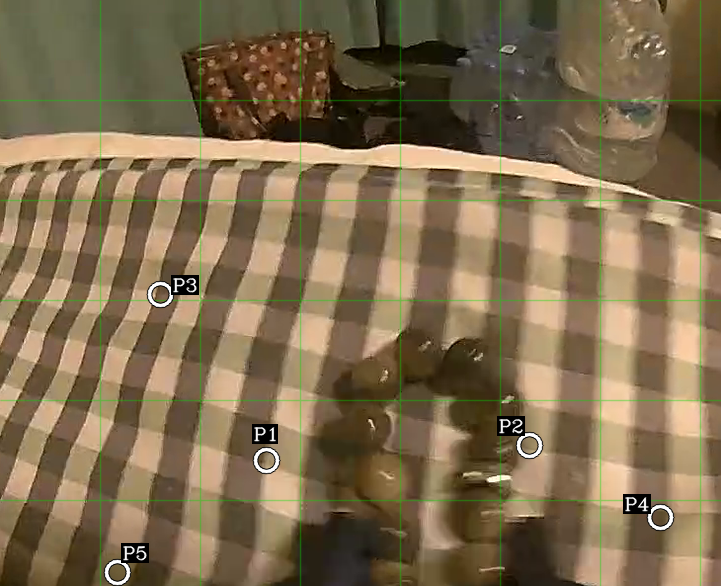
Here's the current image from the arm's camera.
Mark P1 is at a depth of 0.128 meters.
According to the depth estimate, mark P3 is 0.163 meters from the camera.
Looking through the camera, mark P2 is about 0.119 meters away.
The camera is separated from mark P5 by 0.113 meters.
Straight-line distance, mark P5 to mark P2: 0.093 meters.
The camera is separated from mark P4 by 0.104 meters.
